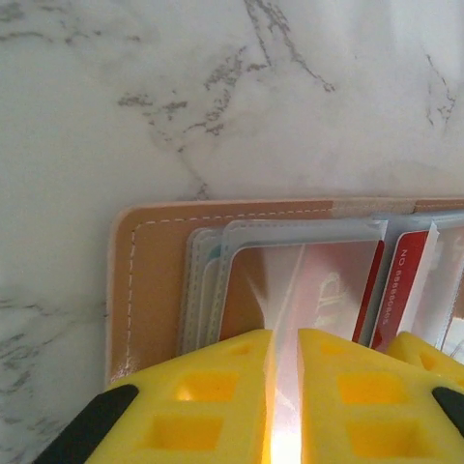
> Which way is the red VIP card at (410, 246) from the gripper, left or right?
right
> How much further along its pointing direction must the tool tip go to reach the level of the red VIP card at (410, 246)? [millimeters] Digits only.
35
